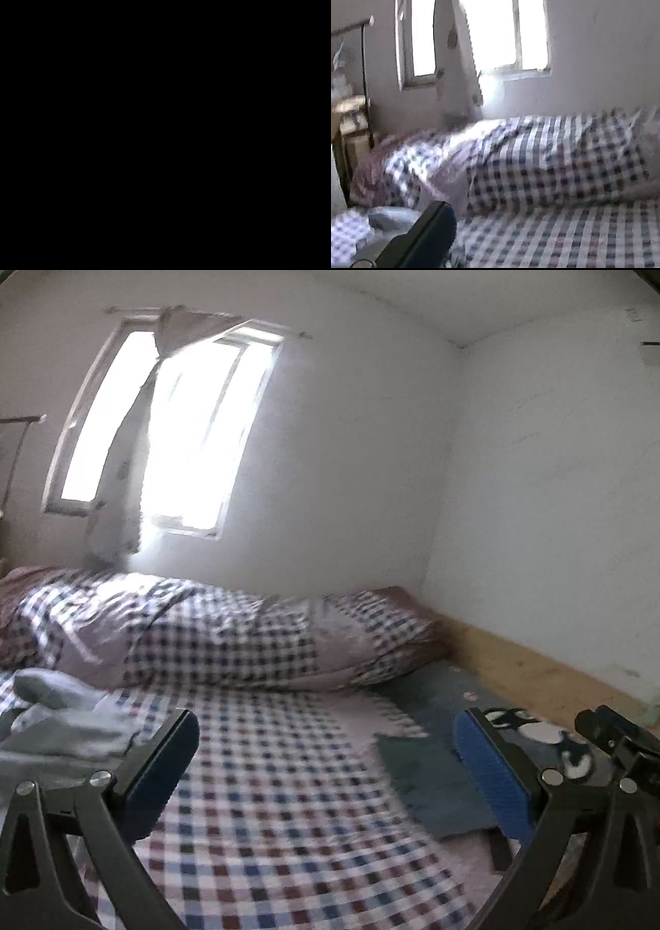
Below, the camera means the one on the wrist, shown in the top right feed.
Would you say the spot at pixel (382,196) or the rolled checked duvet near (578,162) is farther from the camera?
A: the spot at pixel (382,196)
B: the rolled checked duvet near (578,162)
A
I need to know if the spot at pixel (423,129) is closer than 100 centimeters to the camera.
A: No
B: Yes
A
What is the distance between the camera and the spot at pixel (587,64)?
A: 141 centimeters
B: 35 centimeters
C: 88 centimeters
D: 55 centimeters
A
